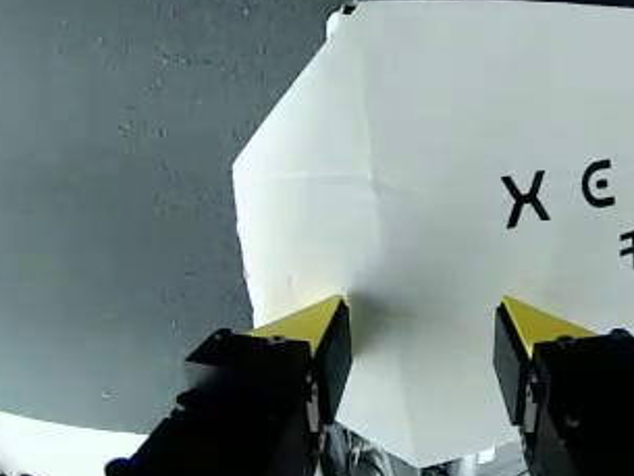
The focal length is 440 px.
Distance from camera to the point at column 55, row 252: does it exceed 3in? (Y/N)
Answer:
Y
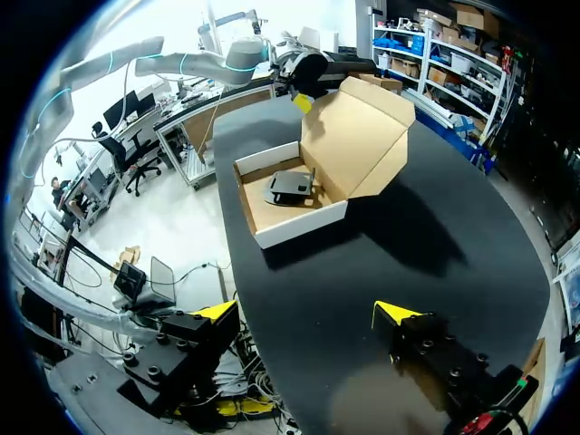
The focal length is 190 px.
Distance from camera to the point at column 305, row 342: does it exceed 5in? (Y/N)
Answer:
Y
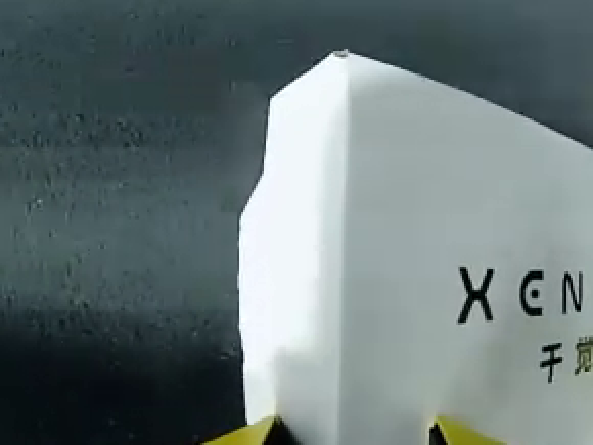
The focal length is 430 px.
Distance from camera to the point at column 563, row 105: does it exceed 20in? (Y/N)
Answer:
N
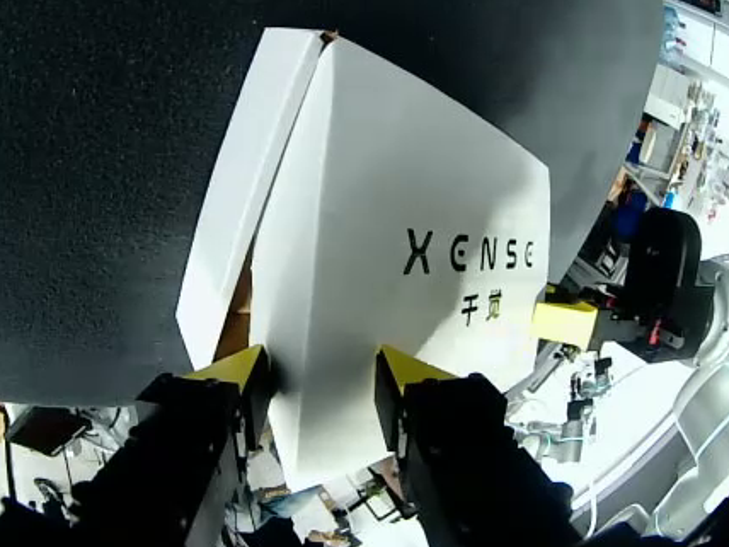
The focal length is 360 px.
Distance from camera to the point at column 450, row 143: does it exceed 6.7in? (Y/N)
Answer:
N
